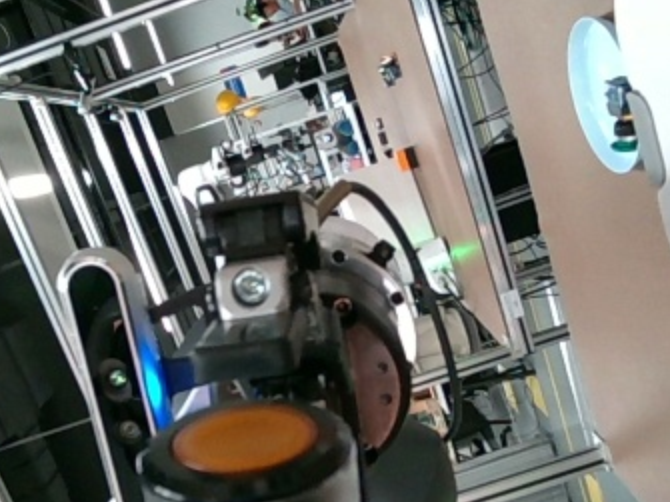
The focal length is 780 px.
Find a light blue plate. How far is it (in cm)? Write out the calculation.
Position in the image: (595, 61)
Opposite edges: (589, 19), (611, 168)
Size in pixels = √((611 − 589)² + (168 − 19)²) = 151 px
Real size ≈ 17.3 cm
Distance from the camera = focal length × real size / size in pixels = 780 × 17.3 / 151 = 89.4 cm
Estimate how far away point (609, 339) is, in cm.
126.9
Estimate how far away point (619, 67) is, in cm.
84.1
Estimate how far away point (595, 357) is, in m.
1.383
